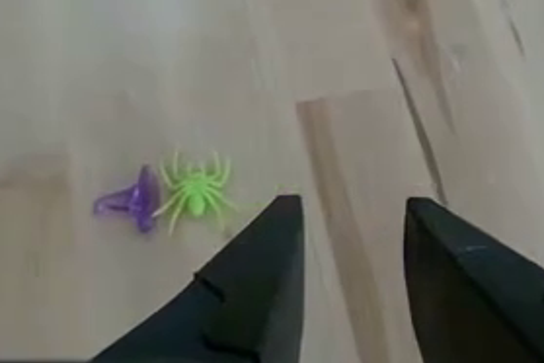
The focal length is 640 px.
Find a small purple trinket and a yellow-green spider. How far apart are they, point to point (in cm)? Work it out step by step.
Small purple trinket: pixel (137, 200), depth ≈ 22.7 cm
Yellow-green spider: pixel (197, 184), depth ≈ 23.0 cm
Difference across the image ≈ 2.2 cm
Depth difference = 23.0 − 22.7 = 0.3 cm
Total distance = √(difference across the image² + depth difference²) = √(2.2² + 0.3²) = 2.2 cm
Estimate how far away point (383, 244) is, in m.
0.23
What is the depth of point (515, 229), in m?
0.23
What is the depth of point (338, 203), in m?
0.23
